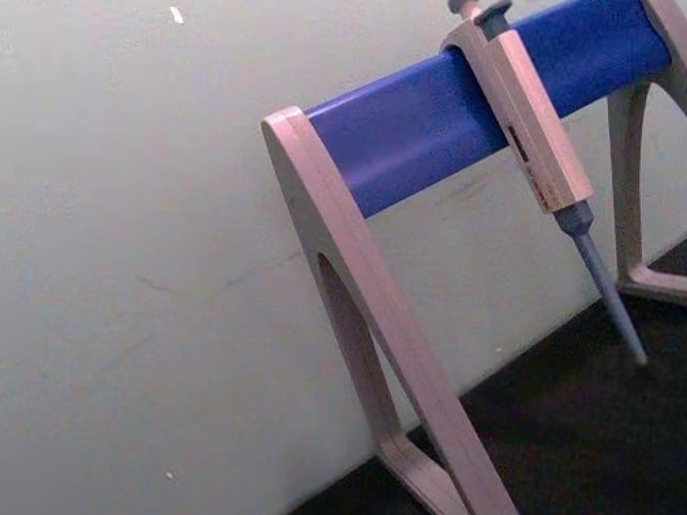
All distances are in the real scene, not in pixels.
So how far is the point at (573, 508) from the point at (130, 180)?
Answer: Just about 0.458 m.
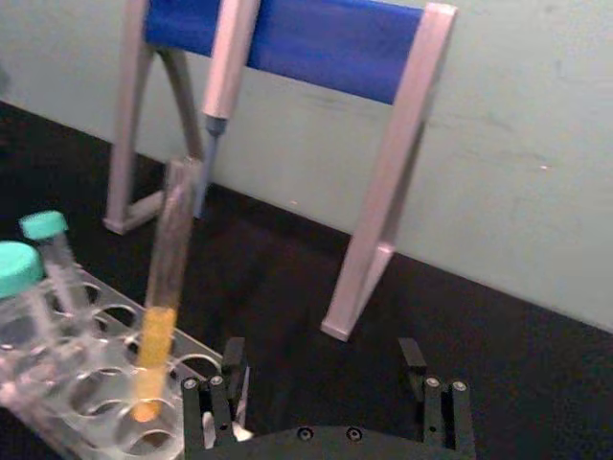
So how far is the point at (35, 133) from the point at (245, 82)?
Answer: Just about 0.394 m.
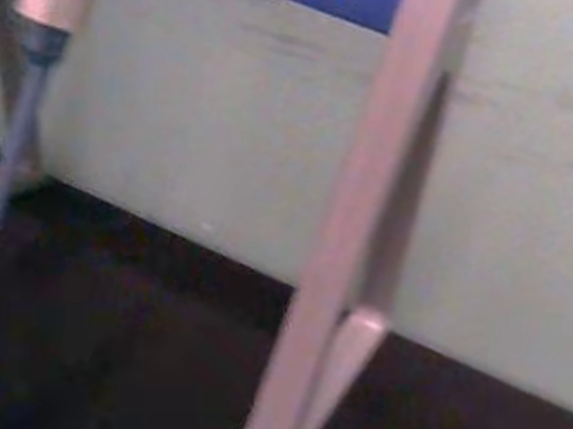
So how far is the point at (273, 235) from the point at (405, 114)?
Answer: Just about 0.229 m.
